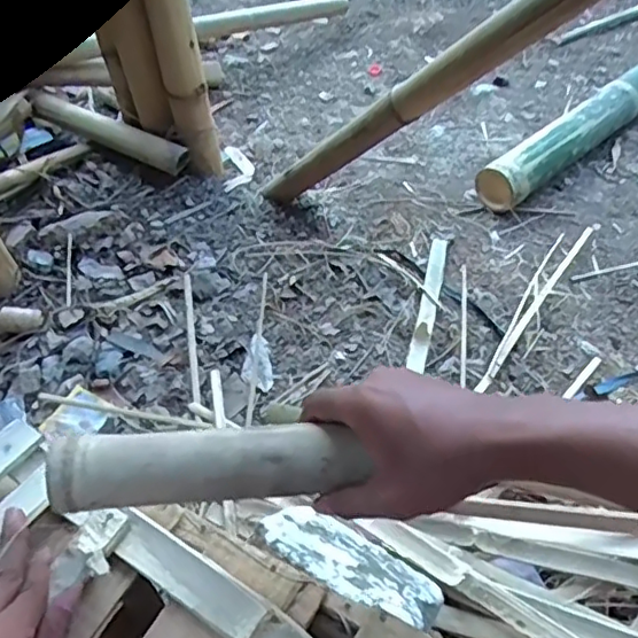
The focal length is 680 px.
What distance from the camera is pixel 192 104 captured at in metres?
1.267

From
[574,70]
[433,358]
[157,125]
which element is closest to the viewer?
[433,358]

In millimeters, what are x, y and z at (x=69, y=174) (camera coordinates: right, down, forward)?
(-496, -286, 1345)

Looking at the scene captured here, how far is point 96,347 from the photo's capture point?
3.543 ft

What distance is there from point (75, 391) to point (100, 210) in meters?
0.393

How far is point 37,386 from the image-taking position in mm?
1030

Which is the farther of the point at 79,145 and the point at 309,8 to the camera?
the point at 309,8

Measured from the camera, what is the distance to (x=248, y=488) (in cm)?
41.5

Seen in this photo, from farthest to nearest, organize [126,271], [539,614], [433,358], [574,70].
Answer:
[574,70], [126,271], [433,358], [539,614]

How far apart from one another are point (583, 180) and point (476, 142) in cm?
23.8

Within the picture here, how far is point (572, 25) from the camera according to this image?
184.4cm

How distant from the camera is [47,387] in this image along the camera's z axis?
1.033 meters

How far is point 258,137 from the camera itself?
1.529 meters

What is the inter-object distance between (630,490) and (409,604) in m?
0.376

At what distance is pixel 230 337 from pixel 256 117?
28.42 inches

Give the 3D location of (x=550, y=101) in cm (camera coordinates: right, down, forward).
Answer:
(54.1, -50.9, 158.4)

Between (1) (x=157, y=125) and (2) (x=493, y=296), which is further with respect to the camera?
(1) (x=157, y=125)

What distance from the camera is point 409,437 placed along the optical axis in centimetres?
39.2

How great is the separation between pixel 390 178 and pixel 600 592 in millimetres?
866

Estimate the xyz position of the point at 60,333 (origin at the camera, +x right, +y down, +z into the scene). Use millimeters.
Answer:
(-417, 23, 1091)

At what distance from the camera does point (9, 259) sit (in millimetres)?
1150

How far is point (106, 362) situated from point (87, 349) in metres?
0.044
